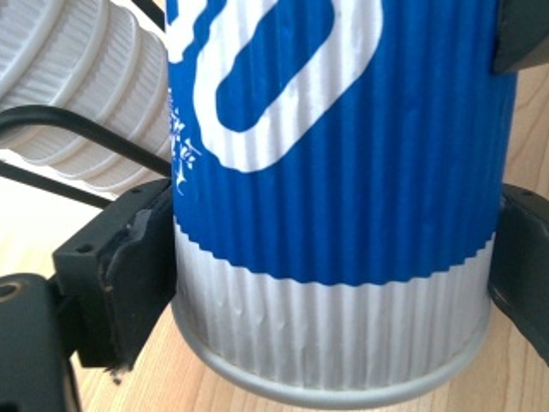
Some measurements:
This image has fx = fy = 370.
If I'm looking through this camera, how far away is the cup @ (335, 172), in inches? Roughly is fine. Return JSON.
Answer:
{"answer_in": 2}
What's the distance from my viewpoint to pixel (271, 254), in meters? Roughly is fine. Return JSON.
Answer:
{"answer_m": 0.06}
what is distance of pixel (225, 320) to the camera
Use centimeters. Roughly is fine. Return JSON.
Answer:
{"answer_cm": 7}
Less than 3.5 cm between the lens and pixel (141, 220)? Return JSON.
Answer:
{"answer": false}
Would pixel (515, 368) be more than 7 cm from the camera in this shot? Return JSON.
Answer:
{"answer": true}
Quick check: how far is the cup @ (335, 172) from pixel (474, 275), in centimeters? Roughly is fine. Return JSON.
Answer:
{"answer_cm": 3}
